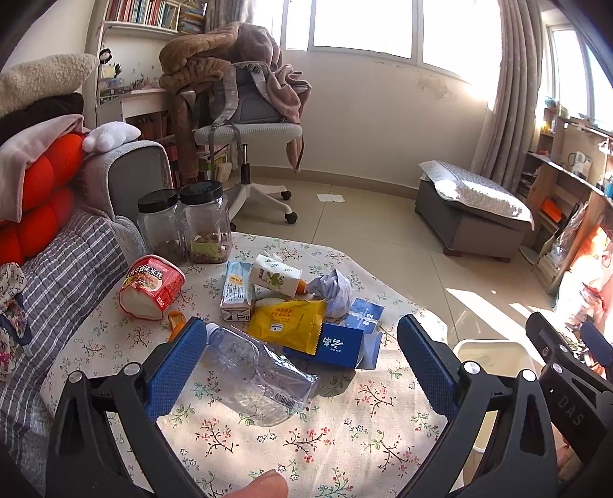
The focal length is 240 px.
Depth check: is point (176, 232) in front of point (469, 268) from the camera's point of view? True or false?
True
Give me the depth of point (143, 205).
39.2 cm
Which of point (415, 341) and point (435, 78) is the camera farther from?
Point (435, 78)
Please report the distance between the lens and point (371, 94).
135.5 cm
